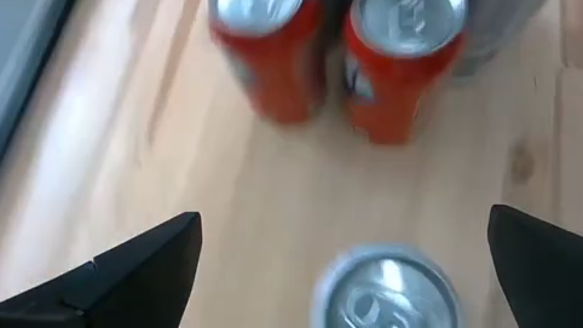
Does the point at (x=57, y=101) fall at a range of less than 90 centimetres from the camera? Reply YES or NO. YES.
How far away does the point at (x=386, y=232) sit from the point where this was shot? About 28.3 centimetres.
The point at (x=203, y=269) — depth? It's 33.5 centimetres away.
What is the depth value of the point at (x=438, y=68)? 19.6 centimetres.
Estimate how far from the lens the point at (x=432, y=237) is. Close to 27.7 centimetres.
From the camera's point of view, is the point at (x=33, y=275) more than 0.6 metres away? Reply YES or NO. NO.
